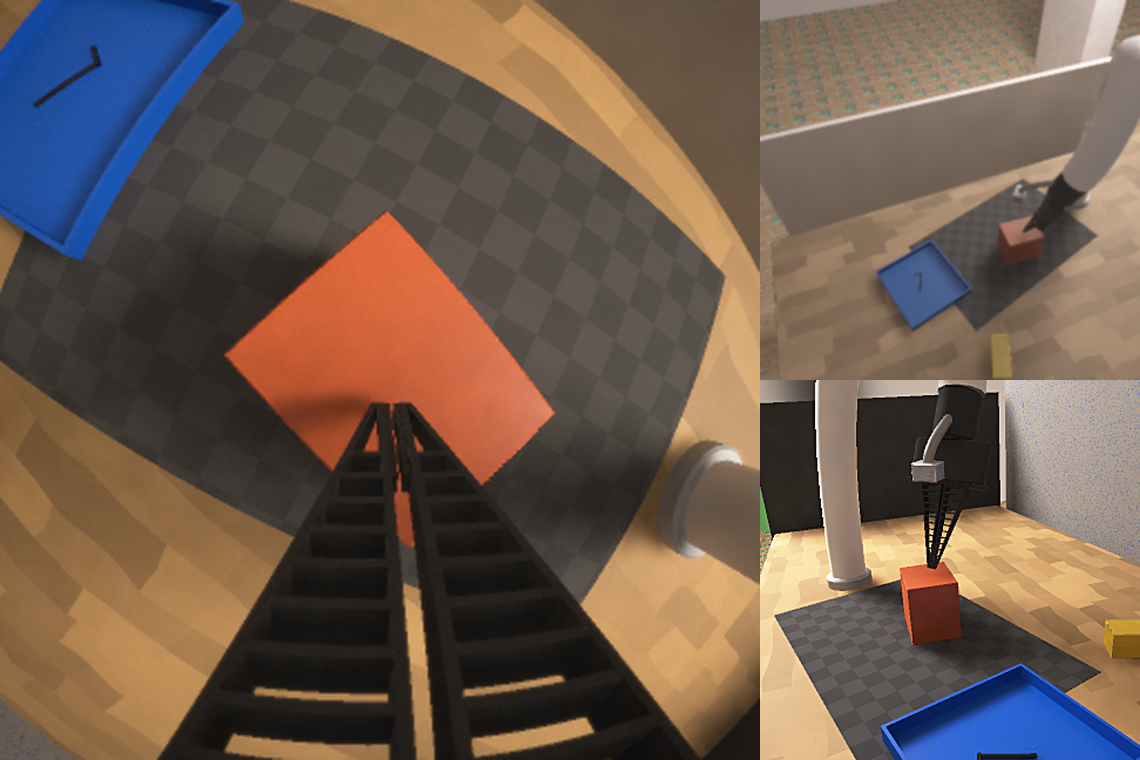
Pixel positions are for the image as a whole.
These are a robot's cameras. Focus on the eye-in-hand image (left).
- the tray seen at (85, 113) camera depth (centimetres): 18.8
- range to the box seen at (389, 353) (centimetres): 13.9
- proximity winner the point at (103, 632) vs the hex key seen at (72, 78): hex key seen at (72, 78)
- measured distance the point at (751, 617) to the tray seen at (85, 113) (centimetres): 75.5
- the point at (546, 129) range from camera (centimetres): 23.0
- the point at (231, 87) camera depth (centimetres): 20.3
- point-to-point distance the box seen at (389, 353)–the hex key seen at (72, 78) (centimetres): 27.7
